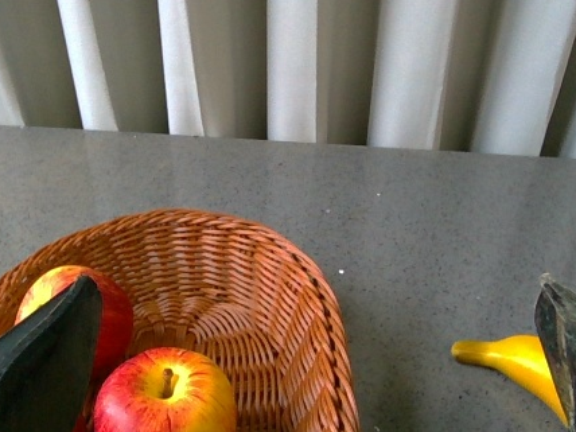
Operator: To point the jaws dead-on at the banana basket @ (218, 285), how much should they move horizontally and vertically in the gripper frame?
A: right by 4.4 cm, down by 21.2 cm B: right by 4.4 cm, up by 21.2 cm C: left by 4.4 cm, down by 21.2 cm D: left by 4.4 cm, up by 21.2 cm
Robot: C: left by 4.4 cm, down by 21.2 cm
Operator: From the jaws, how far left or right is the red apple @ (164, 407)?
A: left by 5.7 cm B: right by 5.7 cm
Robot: A: left by 5.7 cm
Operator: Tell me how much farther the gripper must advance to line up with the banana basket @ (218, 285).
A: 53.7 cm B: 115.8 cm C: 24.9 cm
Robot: C: 24.9 cm
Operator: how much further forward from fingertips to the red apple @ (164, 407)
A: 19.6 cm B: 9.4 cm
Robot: B: 9.4 cm
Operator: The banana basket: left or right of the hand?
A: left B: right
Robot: A: left
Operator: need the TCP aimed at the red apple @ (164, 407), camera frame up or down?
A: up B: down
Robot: B: down
